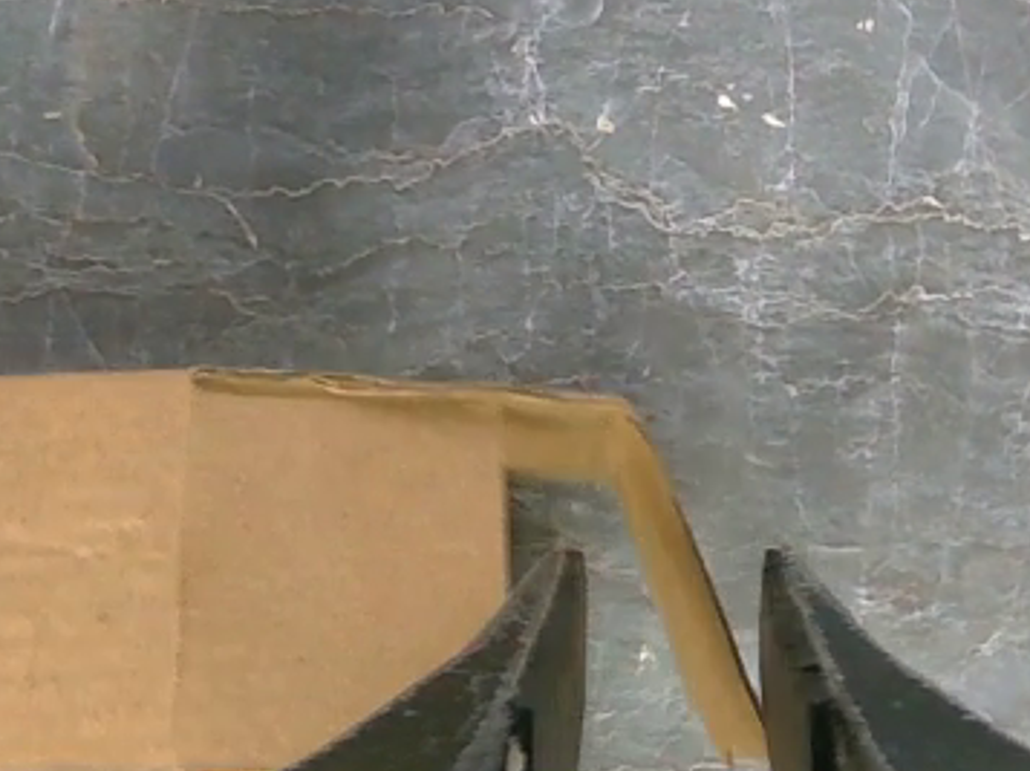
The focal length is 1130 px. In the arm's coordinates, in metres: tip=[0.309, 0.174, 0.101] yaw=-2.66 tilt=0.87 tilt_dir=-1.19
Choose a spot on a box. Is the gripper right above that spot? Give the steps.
Box: pixel (59, 561)
Spot straight below the gripper: (622, 525)
Gap right in the image ≈ -0.074 m
Gap up in the image ≈ 0.006 m, ignoring height (the point only appears below the landing spot because of the viewpoint)
Image right, in the arm's axes = (cos(yaw), sin(yaw)) = (cos(-2.66), sin(-2.66)) = (-0.886, -0.463)
Image up, in the arm's axes = (-sin(yaw), cos(yaw)) = (0.463, -0.886)
Move = gap right × image right + gap up × image up = -0.074 × (-0.886, -0.463) + 0.006 × (0.463, -0.886) = (0.068, 0.029) m
New position = tip + move = (0.309, 0.174) + (0.068, 0.029) = (0.377, 0.203) m
Distance to move = √(0.068² + 0.029²) = 0.074 m
Lined up (within 0.02 m)? 0.074 ≥ 0.02, so no
